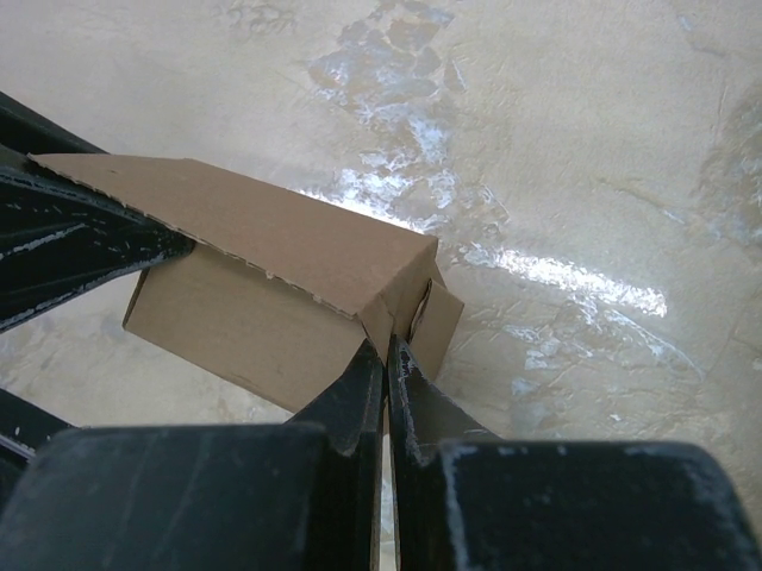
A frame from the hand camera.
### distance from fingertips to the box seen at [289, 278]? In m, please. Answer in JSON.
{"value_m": 0.048}

